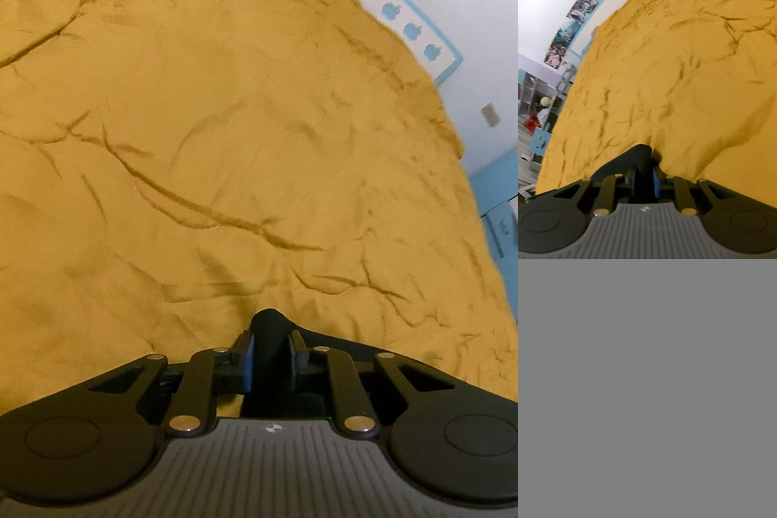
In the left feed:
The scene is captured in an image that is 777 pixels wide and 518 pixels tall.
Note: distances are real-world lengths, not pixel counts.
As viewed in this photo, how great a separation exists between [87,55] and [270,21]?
0.441 meters

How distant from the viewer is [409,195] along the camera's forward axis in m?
0.341

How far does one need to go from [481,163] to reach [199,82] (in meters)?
2.194

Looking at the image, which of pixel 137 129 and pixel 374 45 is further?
pixel 374 45

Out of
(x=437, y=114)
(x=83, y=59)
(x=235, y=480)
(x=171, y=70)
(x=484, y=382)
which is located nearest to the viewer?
(x=235, y=480)

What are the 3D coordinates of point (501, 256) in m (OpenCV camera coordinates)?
(1.364, -0.026, 1.252)

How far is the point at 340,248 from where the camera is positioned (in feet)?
0.672

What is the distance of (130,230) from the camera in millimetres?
122

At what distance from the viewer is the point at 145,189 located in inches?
5.41

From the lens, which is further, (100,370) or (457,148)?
(457,148)

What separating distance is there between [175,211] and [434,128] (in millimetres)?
1156

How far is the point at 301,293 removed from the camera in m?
0.165

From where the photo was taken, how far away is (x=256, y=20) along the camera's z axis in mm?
396

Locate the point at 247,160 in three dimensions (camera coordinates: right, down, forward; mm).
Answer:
(-8, -67, 192)

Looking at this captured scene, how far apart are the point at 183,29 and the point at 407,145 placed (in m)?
0.426

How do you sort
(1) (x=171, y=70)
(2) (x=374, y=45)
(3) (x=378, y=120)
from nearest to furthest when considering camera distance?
1. (1) (x=171, y=70)
2. (3) (x=378, y=120)
3. (2) (x=374, y=45)

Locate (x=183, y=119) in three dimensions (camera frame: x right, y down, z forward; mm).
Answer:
(-50, -92, 176)

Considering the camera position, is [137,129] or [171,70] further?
[171,70]

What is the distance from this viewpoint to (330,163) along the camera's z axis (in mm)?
254

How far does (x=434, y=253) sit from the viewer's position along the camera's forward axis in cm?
30.6

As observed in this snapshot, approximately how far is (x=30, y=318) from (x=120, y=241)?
2.02 inches

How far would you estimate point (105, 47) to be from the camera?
16.6cm

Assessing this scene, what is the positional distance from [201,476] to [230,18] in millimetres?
494
